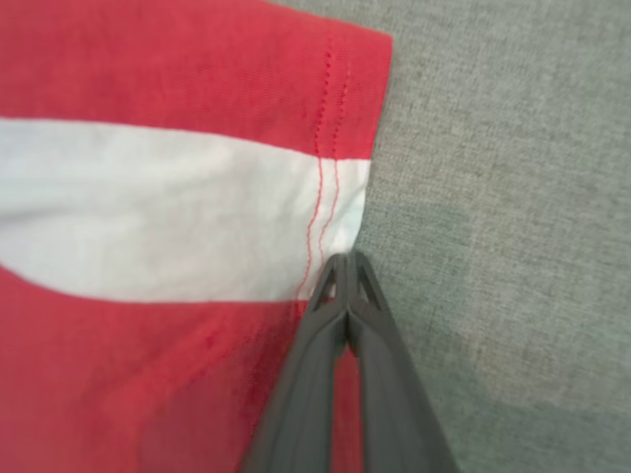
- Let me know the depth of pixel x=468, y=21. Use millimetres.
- 89 millimetres
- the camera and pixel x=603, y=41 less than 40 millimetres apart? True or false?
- false
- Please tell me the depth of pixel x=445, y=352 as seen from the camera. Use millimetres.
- 92 millimetres
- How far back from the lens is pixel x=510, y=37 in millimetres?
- 87 millimetres
